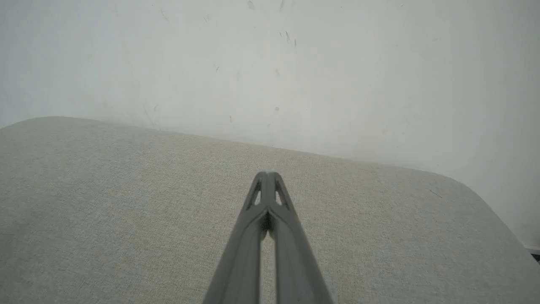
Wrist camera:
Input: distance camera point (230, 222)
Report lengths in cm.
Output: 26.0
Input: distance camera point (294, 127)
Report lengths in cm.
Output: 54.9
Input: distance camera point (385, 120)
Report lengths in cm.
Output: 49.1
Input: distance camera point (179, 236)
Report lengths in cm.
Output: 23.8
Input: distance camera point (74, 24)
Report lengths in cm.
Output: 50.2
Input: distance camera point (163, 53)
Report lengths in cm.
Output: 50.3
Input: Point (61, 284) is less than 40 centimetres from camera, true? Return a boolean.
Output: true
